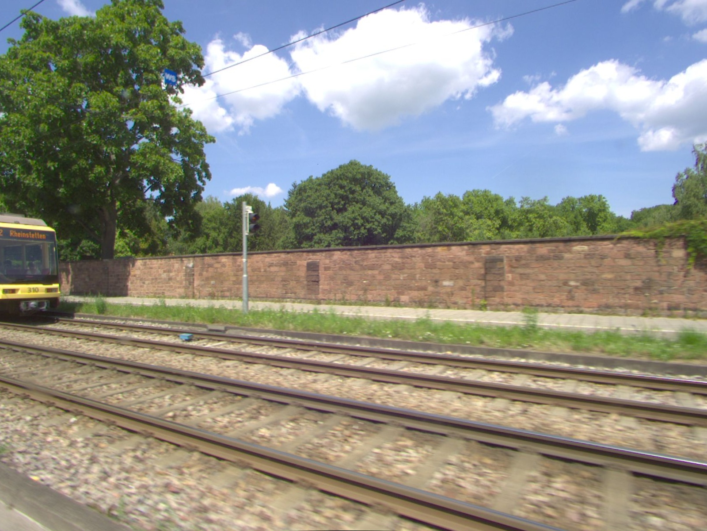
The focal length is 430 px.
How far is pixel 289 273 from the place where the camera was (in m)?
17.7

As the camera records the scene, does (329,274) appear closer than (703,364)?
No

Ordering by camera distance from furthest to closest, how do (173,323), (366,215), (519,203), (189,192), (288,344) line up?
(519,203), (366,215), (189,192), (173,323), (288,344)

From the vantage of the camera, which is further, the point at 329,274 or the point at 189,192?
the point at 189,192

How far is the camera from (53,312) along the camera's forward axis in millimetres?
15926

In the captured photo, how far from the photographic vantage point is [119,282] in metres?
23.9

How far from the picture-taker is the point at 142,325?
11.7 metres

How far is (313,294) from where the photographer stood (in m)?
17.0

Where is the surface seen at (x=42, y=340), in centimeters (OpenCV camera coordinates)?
(-740, 172, 1010)

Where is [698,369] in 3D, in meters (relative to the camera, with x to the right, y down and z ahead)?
(4.91, 1.42, 6.26)

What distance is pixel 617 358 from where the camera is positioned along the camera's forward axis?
6935 mm

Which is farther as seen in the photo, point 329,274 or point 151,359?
point 329,274

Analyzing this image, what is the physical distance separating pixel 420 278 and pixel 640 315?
624cm

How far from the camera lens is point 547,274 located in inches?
504

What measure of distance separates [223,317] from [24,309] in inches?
279

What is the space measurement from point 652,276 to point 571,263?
75.5 inches

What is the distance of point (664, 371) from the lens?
21.2ft

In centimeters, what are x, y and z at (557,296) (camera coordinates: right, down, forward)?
(588, 86, 1265)

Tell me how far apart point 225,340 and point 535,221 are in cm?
6794

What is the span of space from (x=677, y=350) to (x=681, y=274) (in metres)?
5.50

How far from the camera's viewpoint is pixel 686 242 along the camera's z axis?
1119 cm

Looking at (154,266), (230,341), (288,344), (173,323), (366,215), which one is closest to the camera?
(288,344)

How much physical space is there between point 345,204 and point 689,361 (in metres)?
58.4
